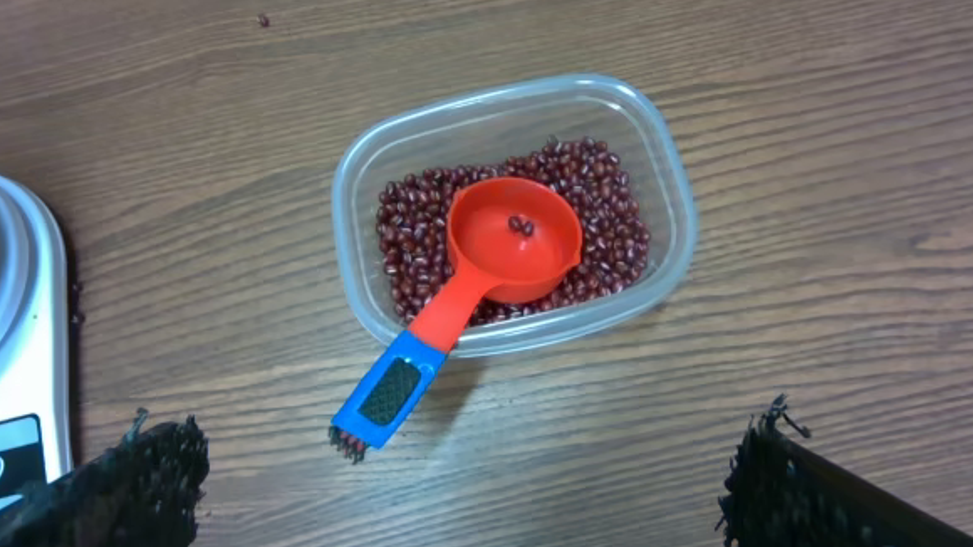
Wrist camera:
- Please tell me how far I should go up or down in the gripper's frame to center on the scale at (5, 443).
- down: 14.0cm
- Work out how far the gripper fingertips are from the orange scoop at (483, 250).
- 18.6cm
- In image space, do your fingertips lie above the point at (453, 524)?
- yes
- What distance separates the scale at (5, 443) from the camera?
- 28.7cm
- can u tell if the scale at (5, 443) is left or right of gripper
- left
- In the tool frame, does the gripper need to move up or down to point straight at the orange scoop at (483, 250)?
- down
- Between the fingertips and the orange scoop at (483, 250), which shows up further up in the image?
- the orange scoop at (483, 250)
